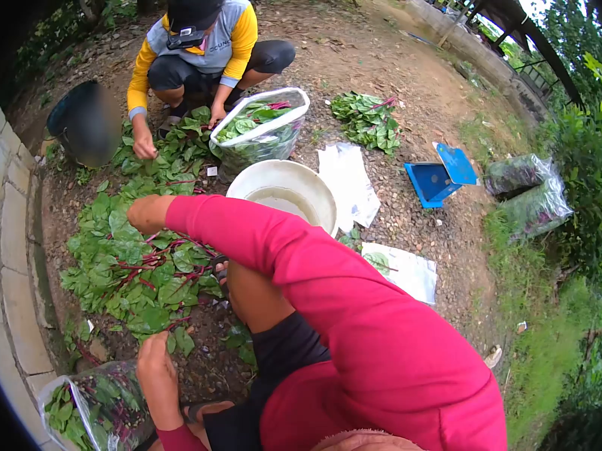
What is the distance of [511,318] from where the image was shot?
1056 mm

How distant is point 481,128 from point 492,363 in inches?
85.35

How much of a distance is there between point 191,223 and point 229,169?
0.579 metres

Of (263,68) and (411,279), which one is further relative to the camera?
(411,279)

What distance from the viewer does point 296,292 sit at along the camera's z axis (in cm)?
25.1

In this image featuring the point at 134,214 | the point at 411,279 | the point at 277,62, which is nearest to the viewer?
the point at 134,214

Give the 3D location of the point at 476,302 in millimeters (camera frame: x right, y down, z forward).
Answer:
(985, 436, 980)

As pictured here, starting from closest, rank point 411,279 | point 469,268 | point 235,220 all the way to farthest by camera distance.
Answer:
point 235,220 < point 411,279 < point 469,268

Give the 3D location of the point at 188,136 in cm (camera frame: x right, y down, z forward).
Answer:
(-49.0, -38.1, 86.3)

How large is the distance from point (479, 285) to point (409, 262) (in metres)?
0.622

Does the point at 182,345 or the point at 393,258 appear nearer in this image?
the point at 182,345

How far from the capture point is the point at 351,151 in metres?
1.101

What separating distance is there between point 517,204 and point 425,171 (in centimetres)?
92.7

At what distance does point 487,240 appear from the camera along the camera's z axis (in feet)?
3.823

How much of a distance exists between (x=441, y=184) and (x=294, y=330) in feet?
3.921

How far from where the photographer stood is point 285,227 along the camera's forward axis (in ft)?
0.936

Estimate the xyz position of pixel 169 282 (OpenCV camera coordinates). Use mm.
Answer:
(-443, 184, 665)

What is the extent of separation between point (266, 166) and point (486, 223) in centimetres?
150.3

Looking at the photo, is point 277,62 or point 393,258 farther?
point 393,258

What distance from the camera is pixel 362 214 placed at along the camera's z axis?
3.188 ft

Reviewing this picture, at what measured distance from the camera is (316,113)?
1173 millimetres

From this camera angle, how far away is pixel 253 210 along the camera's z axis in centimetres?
31.0

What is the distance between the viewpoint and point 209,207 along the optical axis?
1.052 feet
